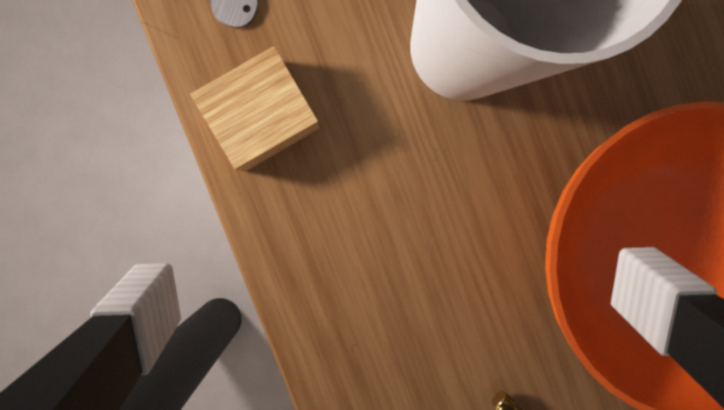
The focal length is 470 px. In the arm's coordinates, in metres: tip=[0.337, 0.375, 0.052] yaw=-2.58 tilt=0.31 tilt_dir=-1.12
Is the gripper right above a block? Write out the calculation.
Block: at (255, 110)
Spot straight below the gripper: (364, 235)
Offset right in the picture ~ -0.050 m
Offset up in the picture ~ 0.062 m
Picture right, in the arm's axes = (cos(yaw), sin(yaw)) = (cos(-2.58), sin(-2.58)) = (-0.846, -0.533)
Picture up, in the arm's axes = (-sin(yaw), cos(yaw)) = (0.533, -0.846)
Move = offset right * picture right + offset up * picture up = -0.050 * (-0.846, -0.533) + 0.062 * (0.533, -0.846) = (0.075, -0.026) m
Goal = tip + move = (0.337, 0.375) + (0.075, -0.026) = (0.412, 0.349) m
Distance to move = sqrt(0.075**2 + (-0.026)**2) = 0.079 m
Lined up (within 0.02 m)? 0.079 >= 0.02, so no
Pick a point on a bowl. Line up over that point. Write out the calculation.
Bowl: at (639, 208)
Spot straight below the gripper: (364, 235)
Offset right in the picture ~ 0.147 m
Offset up in the picture ~ 0.009 m
Picture right, in the arm's axes = (cos(yaw), sin(yaw)) = (cos(-2.58), sin(-2.58)) = (-0.846, -0.533)
Picture up, in the arm's axes = (-sin(yaw), cos(yaw)) = (0.533, -0.846)
Move = offset right * picture right + offset up * picture up = 0.147 * (-0.846, -0.533) + 0.009 * (0.533, -0.846) = (-0.120, -0.086) m
Goal = tip + move = (0.337, 0.375) + (-0.120, -0.086) = (0.217, 0.289) m
Distance to move = sqrt((-0.120)**2 + (-0.086)**2) = 0.148 m
Lined up to begin with (within 0.02 m)? 0.148 >= 0.02, so no
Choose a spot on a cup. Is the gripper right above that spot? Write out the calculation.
Cup: at (501, 62)
Spot straight below the gripper: (364, 235)
Offset right in the picture ~ 0.041 m
Offset up in the picture ~ 0.063 m
Picture right, in the arm's axes = (cos(yaw), sin(yaw)) = (cos(-2.58), sin(-2.58)) = (-0.846, -0.533)
Picture up, in the arm's axes = (-sin(yaw), cos(yaw)) = (0.533, -0.846)
Move = offset right * picture right + offset up * picture up = 0.041 * (-0.846, -0.533) + 0.063 * (0.533, -0.846) = (-0.001, -0.075) m
Goal = tip + move = (0.337, 0.375) + (-0.001, -0.075) = (0.336, 0.300) m
Distance to move = sqrt((-0.001)**2 + (-0.075)**2) = 0.075 m
Lined up (within 0.02 m)? 0.075 >= 0.02, so no
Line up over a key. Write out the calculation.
Key: at (234, 12)
Spot straight below the gripper: (364, 235)
Offset right in the picture ~ -0.064 m
Offset up in the picture ~ 0.117 m
Picture right, in the arm's axes = (cos(yaw), sin(yaw)) = (cos(-2.58), sin(-2.58)) = (-0.846, -0.533)
Picture up, in the arm's axes = (-sin(yaw), cos(yaw)) = (0.533, -0.846)
Move = offset right * picture right + offset up * picture up = -0.064 * (-0.846, -0.533) + 0.117 * (0.533, -0.846) = (0.117, -0.065) m
Goal = tip + move = (0.337, 0.375) + (0.117, -0.065) = (0.454, 0.310) m
Distance to move = sqrt(0.117**2 + (-0.065)**2) = 0.134 m
Lined up to begin with (within 0.02 m)? 0.134 >= 0.02, so no
